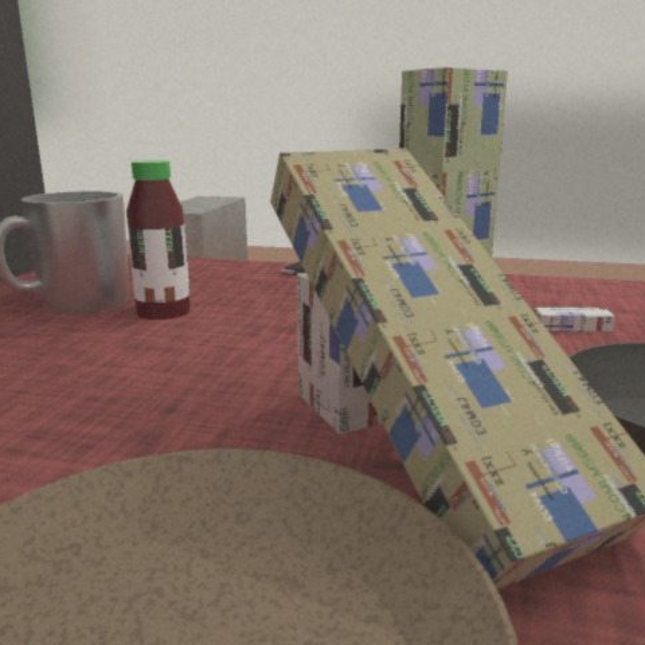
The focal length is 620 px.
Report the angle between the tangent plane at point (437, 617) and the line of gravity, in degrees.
54°
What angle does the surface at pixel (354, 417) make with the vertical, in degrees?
0°
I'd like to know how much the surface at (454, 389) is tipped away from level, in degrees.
31°
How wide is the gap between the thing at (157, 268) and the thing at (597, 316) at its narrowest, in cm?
28.4 cm
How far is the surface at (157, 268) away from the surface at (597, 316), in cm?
34.5 cm
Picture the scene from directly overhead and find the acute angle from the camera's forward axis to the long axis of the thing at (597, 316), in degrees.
86°
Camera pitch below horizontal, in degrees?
19°
